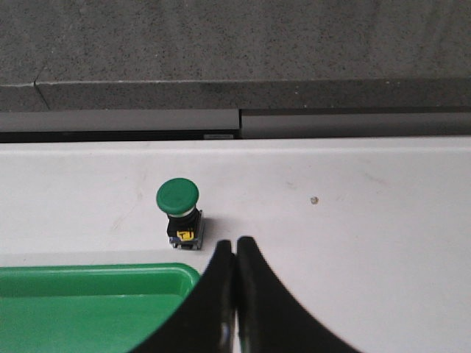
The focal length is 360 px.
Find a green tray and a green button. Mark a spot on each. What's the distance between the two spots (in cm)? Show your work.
Green tray: at (68, 309), depth ≈ 33.8 cm
Green button: at (179, 194), depth ≈ 32.2 cm
Offset in the image plane ≈ 15.0 cm
Depth offset = 33.8 − 32.2 = 1.6 cm
Distance = √(offset in the image plane² + depth offset²) = √(15.0² + 1.6²) = 15.1 cm
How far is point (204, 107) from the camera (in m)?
0.419
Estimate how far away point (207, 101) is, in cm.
41.2
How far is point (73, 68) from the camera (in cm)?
42.0
